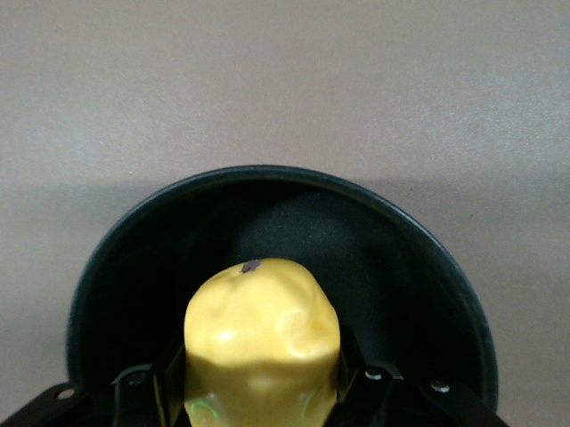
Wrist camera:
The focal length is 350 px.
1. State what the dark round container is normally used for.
It is normally used for holding things, such as food.
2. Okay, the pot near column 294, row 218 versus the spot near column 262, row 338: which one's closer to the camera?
the spot near column 262, row 338
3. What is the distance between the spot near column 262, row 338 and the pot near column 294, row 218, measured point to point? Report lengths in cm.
approximately 9.7 centimetres
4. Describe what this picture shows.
A black gripper holds a shiny, lumpy yellow object with a dark spot on top over a dark round bowl-like container on a plain greyish surface.
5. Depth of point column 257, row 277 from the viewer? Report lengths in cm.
approximately 13.0 centimetres
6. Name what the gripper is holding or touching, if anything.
A shiny, lumpy yellow object
